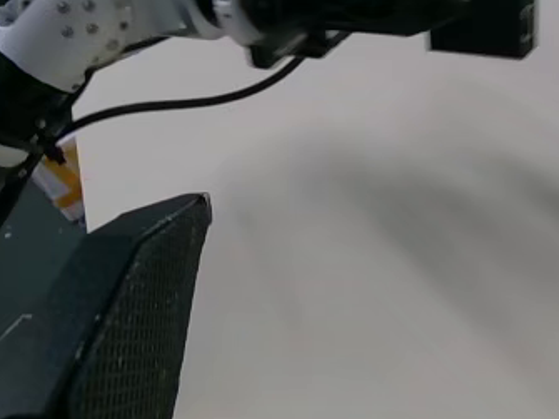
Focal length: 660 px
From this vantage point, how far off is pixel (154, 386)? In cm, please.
7.9 cm
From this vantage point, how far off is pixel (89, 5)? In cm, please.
32.6 cm
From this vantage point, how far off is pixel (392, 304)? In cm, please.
36.0 cm
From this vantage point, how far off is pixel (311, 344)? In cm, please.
36.2 cm
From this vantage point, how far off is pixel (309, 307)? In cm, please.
38.1 cm
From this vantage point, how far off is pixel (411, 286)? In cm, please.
36.5 cm
